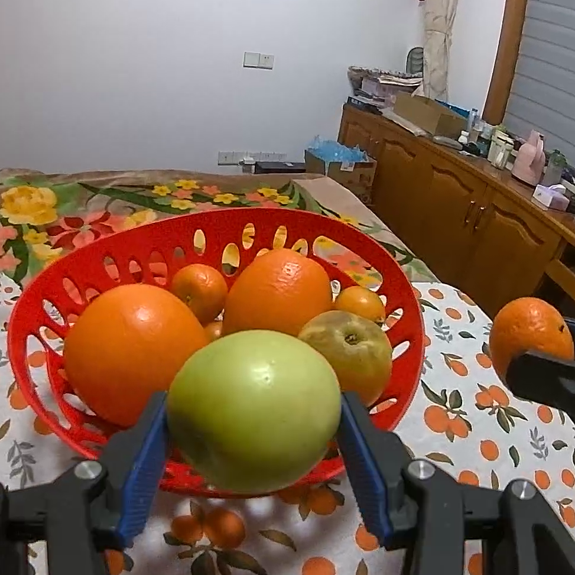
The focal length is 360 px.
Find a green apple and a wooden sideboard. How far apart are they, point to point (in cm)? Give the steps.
Green apple: at (252, 409), depth ≈ 8.8 cm
Wooden sideboard: at (475, 226), depth ≈ 126.5 cm
Gap in the image plane ≈ 95.9 cm
Depth gap = 126.5 − 8.8 = 117.7 cm
Total distance = √(gap in the image plane² + depth gap²) = √(95.9² + 117.7²) = 151.8 cm
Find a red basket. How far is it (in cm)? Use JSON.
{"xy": [134, 255], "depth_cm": 27.5}
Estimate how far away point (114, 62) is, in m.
1.46
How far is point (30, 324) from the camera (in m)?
0.17
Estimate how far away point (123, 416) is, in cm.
17.1
